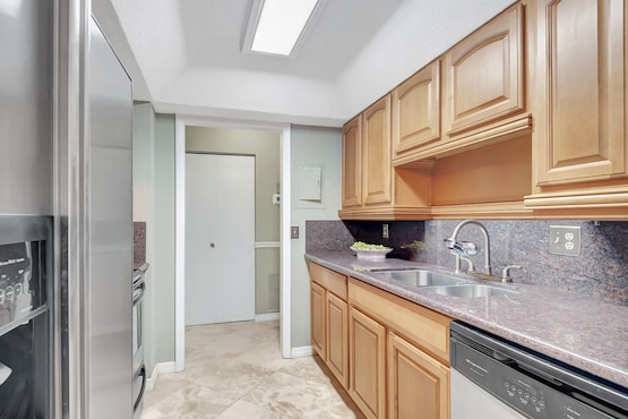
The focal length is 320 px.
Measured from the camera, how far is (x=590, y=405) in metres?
0.74

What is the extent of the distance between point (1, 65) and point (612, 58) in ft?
4.89

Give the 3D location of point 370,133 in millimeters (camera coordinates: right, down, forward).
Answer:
(425, -579, 2490)

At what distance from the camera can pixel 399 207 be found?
2.21 meters

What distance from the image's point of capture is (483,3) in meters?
1.44

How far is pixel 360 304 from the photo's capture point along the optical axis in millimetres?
1892

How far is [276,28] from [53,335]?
74.4 inches

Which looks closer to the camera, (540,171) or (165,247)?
(540,171)

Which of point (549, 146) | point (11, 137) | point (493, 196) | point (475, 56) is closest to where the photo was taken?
point (11, 137)

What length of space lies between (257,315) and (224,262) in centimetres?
76

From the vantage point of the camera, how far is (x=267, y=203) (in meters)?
3.84

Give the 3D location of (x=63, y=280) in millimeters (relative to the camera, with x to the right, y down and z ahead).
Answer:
(-486, 138, 592)

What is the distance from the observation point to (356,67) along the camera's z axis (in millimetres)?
2300

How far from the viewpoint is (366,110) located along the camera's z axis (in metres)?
2.54

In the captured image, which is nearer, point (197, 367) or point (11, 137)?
point (11, 137)

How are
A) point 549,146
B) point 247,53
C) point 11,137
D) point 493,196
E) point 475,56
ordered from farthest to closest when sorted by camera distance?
point 247,53, point 493,196, point 475,56, point 549,146, point 11,137

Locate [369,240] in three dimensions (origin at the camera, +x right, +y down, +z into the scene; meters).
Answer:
(0.52, 0.30, 3.04)

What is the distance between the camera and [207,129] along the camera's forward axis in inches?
141

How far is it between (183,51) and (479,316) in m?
2.16

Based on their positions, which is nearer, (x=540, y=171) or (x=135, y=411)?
(x=540, y=171)

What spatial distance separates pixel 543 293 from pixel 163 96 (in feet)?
8.17

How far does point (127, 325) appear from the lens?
106 cm

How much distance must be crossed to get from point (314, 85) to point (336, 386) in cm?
229
